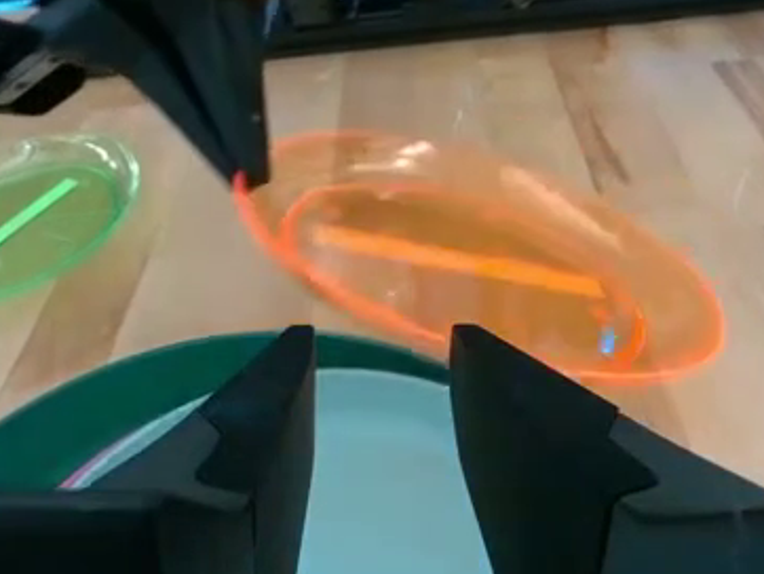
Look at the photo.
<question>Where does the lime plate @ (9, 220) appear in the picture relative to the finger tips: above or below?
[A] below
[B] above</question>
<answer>B</answer>
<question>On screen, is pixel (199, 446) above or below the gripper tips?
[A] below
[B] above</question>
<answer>A</answer>
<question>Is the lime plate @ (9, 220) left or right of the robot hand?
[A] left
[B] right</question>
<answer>A</answer>
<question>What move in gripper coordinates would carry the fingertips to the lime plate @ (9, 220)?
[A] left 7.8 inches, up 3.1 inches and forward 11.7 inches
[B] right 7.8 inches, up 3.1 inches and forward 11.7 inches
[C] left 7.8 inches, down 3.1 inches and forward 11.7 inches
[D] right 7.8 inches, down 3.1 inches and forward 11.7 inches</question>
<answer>C</answer>
